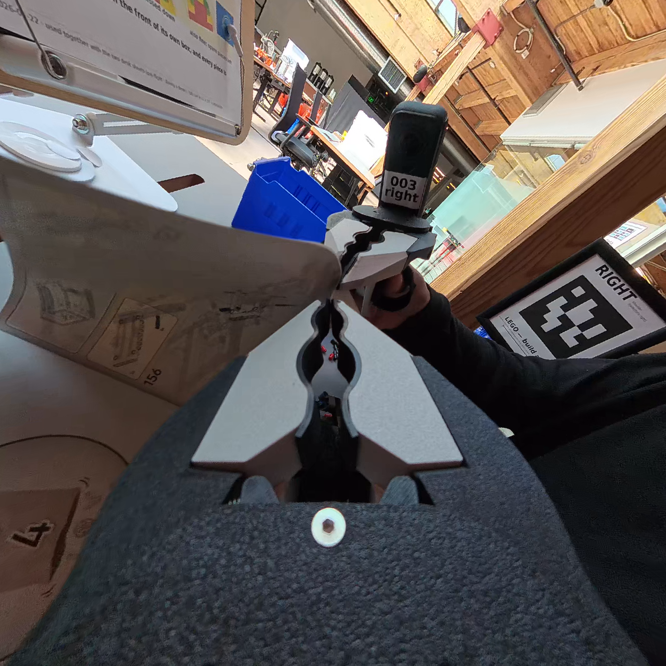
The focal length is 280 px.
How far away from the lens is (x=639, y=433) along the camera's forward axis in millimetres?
296

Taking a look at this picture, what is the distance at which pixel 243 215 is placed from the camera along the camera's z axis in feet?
1.408

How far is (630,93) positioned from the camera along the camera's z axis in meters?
2.740

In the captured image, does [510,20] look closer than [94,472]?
No

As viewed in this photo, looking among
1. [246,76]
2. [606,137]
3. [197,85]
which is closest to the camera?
[197,85]

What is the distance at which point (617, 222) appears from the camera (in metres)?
0.737

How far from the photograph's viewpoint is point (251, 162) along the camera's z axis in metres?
3.125

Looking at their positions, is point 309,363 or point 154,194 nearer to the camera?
point 309,363

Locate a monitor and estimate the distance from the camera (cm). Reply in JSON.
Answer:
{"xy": [126, 54], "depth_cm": 19.9}

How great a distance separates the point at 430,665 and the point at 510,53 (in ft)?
20.088

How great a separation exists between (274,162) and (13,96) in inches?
12.12

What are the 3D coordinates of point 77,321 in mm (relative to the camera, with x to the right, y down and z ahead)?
(-158, -7, 172)

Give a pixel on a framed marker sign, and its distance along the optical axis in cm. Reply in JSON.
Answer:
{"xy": [576, 313], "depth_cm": 66.3}

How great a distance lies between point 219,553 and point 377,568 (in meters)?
0.026

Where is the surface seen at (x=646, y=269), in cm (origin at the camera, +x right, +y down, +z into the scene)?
(522.9, -105.6, 466.2)

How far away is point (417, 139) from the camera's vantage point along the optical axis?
22.4 centimetres

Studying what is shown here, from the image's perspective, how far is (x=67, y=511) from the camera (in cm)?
13.9

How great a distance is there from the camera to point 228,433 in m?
0.071

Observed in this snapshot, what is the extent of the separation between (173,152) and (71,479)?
52.2 centimetres

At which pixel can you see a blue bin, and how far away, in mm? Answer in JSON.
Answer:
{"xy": [284, 205], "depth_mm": 409}
